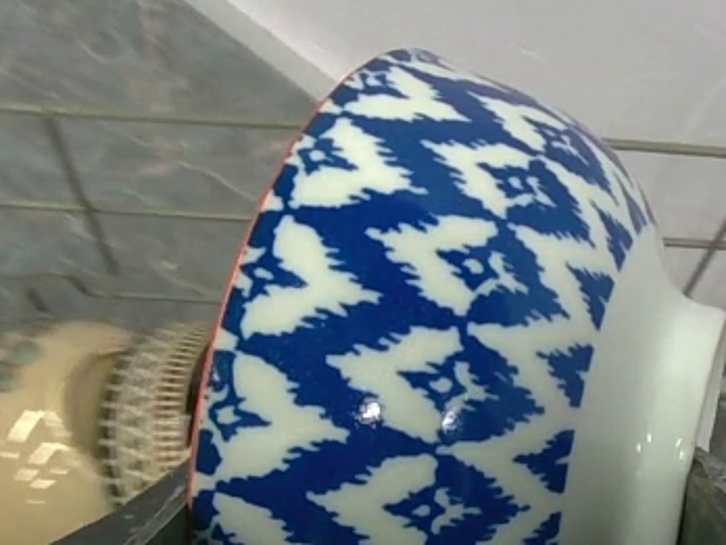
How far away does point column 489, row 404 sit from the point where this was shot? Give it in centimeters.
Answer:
10.5 cm
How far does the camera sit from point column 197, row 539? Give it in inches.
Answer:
4.4 in
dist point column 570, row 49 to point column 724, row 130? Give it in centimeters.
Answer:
9.3 cm
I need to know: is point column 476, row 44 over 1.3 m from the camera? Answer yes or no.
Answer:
No
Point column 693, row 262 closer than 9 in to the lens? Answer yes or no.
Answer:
No
